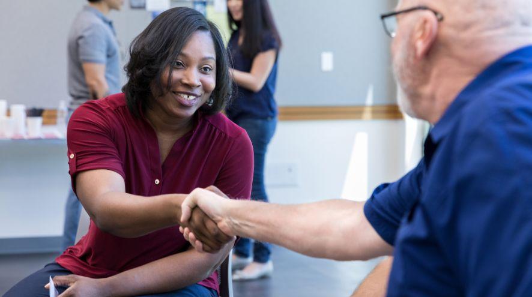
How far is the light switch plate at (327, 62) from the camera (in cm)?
524.2
